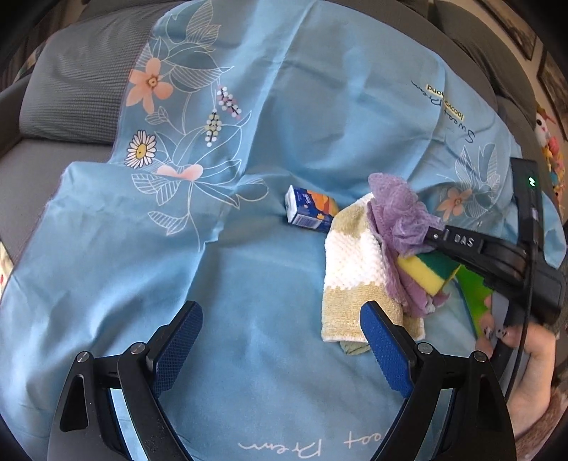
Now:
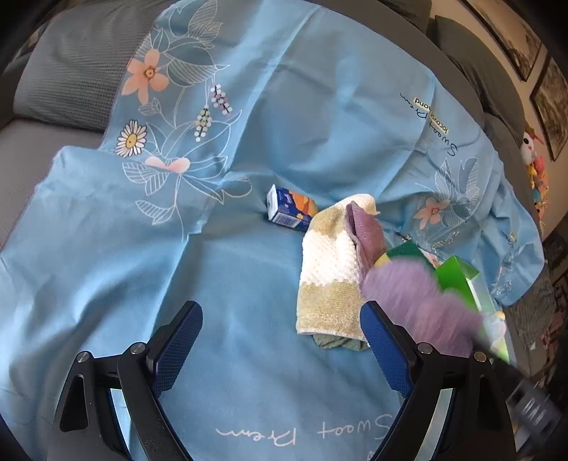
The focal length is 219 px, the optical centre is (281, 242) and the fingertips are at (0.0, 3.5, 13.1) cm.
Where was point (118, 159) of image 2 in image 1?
[127, 171]
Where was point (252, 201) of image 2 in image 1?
[269, 204]
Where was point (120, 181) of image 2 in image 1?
[130, 193]
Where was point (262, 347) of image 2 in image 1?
[286, 357]
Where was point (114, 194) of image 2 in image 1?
[125, 206]
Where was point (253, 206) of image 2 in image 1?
[271, 209]
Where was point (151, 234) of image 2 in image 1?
[165, 245]
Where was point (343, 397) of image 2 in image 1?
[371, 405]
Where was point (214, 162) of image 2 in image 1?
[228, 167]
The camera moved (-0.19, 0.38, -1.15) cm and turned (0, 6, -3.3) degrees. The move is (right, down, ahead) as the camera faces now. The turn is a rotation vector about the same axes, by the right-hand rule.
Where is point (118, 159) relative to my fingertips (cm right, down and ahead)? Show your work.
Same point in image 1: (127, 171)
Lens distortion: too large to triangulate
Depth by eye ~ 18.7 cm
Right of the camera ~ -18.9 cm
Down from the camera ~ -9.6 cm
From the fingertips = (right, down, depth) - fingertips = (-18.9, -9.6, 18.7) - (0.0, 3.5, 13.1) = (-18.9, -13.1, 5.6) cm
Between the fingers? no
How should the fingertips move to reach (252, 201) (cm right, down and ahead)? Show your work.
Same point in image 1: (269, 204)
Lens distortion: small
With the camera's turn undone = (269, 204) rotated by (0, -6, 3.3) degrees = (248, 202)
Shift in x = 248 - 252 = -4 px, too small to triangulate
Depth by eye ~ 27.5 cm
Right of the camera ~ -3.8 cm
Down from the camera ~ -5.3 cm
From the fingertips = (right, down, depth) - fingertips = (-3.8, -5.3, 27.5) - (0.0, 3.5, 13.1) = (-3.8, -8.8, 14.4) cm
Between the fingers? no
